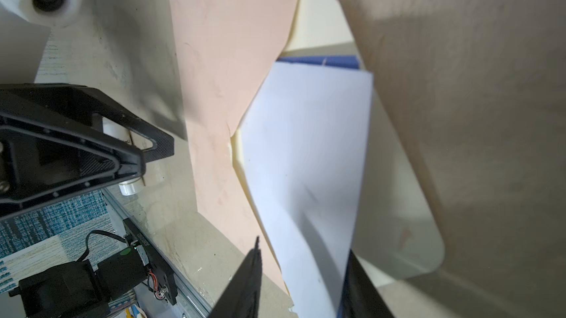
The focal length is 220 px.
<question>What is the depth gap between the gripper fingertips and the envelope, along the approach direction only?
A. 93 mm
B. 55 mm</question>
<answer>B. 55 mm</answer>
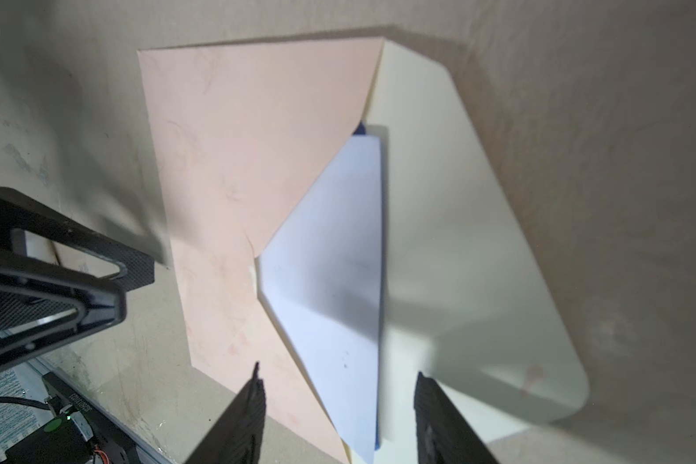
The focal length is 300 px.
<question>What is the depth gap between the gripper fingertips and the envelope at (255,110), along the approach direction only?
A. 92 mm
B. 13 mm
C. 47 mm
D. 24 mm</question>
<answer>C. 47 mm</answer>
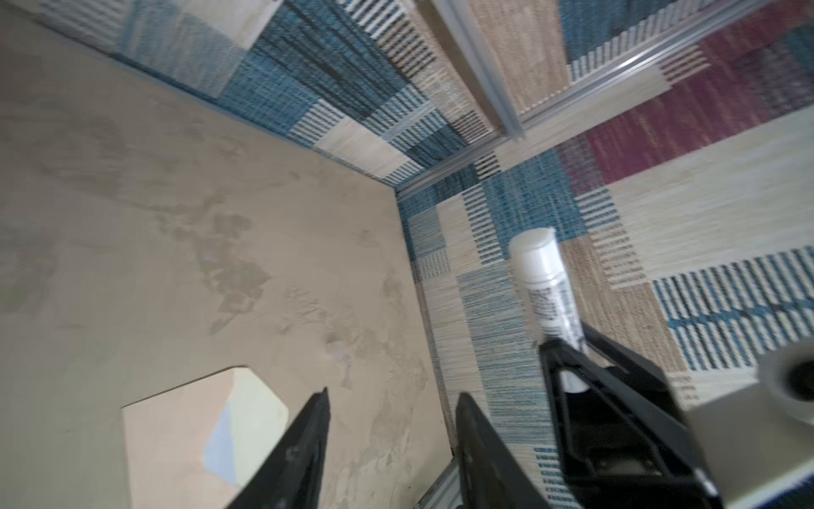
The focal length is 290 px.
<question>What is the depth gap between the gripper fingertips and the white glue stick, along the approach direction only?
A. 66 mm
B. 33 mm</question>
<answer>A. 66 mm</answer>
